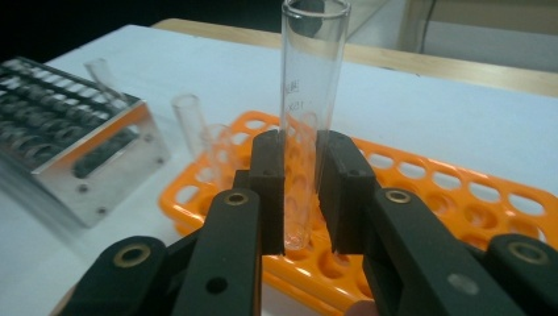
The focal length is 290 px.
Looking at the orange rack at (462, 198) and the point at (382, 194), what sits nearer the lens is the point at (382, 194).
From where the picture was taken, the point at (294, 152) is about 3.4 in away.
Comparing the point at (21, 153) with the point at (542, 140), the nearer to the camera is the point at (21, 153).
